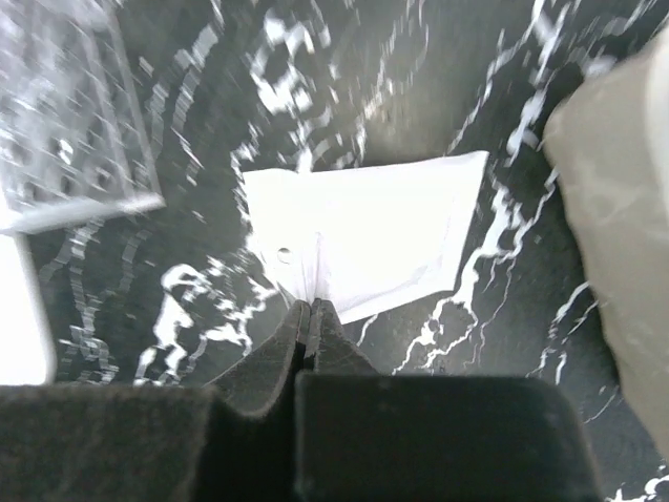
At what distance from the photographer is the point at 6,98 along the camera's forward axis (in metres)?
0.229

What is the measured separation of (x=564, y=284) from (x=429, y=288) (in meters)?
0.069

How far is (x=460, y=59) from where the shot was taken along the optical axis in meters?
0.213

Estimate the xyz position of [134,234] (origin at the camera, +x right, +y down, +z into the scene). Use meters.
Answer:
(-0.106, -0.009, 0.242)

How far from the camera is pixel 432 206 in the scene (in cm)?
22.1

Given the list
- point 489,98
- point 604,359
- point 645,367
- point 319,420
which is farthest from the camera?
point 604,359

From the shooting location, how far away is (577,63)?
210 mm

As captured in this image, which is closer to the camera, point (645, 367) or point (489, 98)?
point (645, 367)

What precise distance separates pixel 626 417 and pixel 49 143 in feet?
1.110

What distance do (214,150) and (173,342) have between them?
0.109m

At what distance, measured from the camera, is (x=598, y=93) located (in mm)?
152

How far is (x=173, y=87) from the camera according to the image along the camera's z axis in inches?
8.85

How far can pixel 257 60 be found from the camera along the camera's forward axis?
0.720ft

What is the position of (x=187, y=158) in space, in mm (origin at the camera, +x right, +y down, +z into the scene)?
(-75, -47, 232)

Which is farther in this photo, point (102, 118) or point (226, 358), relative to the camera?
point (226, 358)

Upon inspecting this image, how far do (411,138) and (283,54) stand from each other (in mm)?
73

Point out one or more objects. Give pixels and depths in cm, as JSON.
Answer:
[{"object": "flat white triangle", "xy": [382, 231], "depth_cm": 22.0}]

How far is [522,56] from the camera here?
0.211 meters
